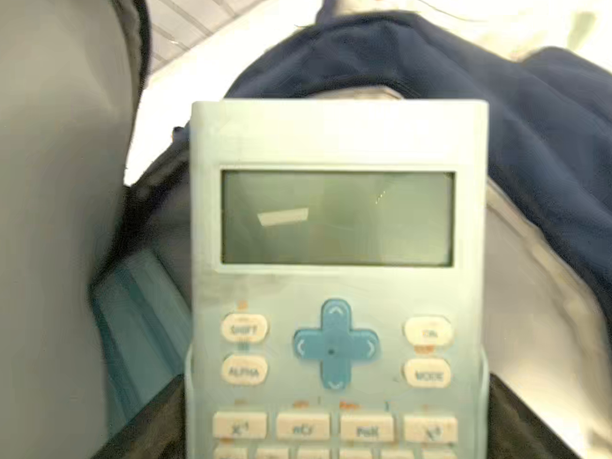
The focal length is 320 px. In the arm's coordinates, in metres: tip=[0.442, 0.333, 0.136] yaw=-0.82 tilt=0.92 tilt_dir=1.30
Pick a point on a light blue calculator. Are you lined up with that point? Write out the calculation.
Light blue calculator: at (336, 367)
Spot straight below the gripper: (334, 392)
Error right in the picture ≈ 0.012 m
Error up in the picture ≈ 0.010 m
Picture right, in the arm's axes = (cos(yaw), sin(yaw)) = (cos(-0.82), sin(-0.82)) = (0.682, -0.731)
Picture up, in the arm's axes = (-sin(yaw), cos(yaw)) = (0.731, 0.682)
Move = error right × picture right + error up × picture up = 0.012 × (0.682, -0.731) + 0.010 × (0.731, 0.682) = (0.015, -0.002) m
Target = tip + move = (0.442, 0.333) + (0.015, -0.002) = (0.457, 0.331) m
Distance to move = √(0.015² + (-0.002)²) = 0.015 m
Lined up (within 0.02 m)? 0.015 < 0.02, so yes
